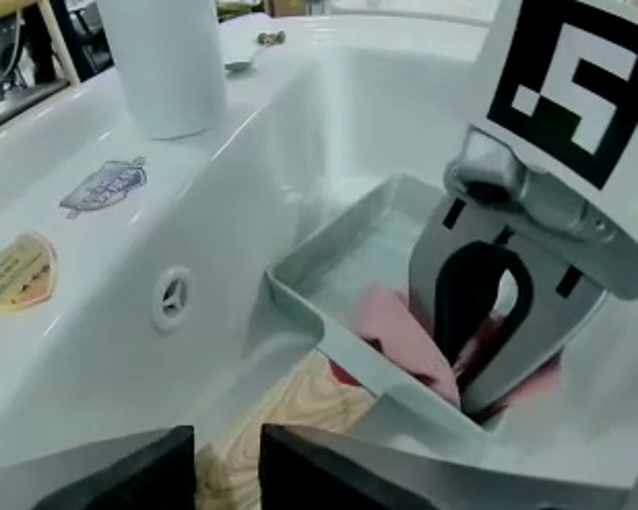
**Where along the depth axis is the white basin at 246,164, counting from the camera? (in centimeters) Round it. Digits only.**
16

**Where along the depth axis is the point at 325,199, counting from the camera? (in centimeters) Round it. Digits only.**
31

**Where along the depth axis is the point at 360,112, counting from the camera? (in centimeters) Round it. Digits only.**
31

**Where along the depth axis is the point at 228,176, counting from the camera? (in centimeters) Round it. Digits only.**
14

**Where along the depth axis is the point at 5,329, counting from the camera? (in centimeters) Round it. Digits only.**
6

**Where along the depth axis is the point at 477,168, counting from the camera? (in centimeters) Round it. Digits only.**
12

